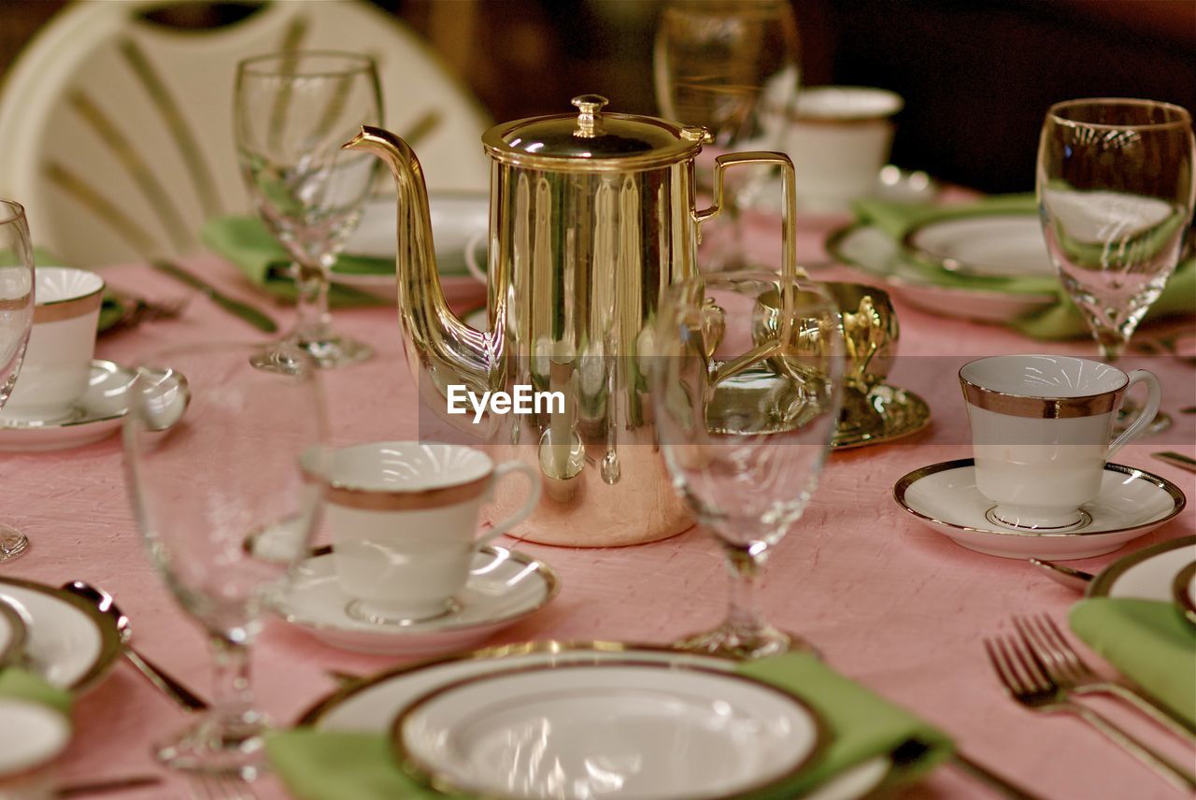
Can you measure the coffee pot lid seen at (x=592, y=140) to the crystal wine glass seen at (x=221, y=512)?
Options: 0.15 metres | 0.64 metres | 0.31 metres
0.31 metres
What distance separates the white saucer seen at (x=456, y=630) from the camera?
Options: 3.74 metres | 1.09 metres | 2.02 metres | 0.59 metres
1.09 metres
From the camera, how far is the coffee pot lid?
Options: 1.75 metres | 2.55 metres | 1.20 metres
1.20 metres
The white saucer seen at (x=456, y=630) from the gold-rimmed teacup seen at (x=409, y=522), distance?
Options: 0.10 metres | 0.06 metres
0.06 metres
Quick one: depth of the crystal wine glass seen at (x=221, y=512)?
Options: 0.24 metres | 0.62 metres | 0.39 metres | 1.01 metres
1.01 metres
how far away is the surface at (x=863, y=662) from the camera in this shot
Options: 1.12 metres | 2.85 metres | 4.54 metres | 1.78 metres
1.12 metres
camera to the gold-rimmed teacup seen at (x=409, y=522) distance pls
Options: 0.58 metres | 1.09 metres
1.09 metres
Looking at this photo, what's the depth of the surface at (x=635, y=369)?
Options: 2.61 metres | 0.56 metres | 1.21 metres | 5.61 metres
1.21 metres
